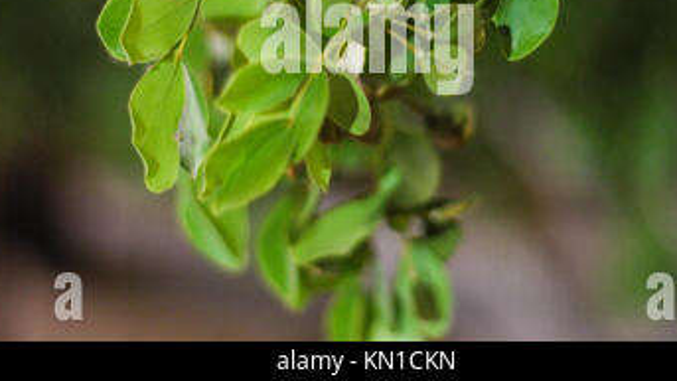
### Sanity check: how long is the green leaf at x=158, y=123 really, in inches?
Roughly 1.1 in.

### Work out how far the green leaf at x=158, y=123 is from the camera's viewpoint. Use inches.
Roughly 12.9 in.

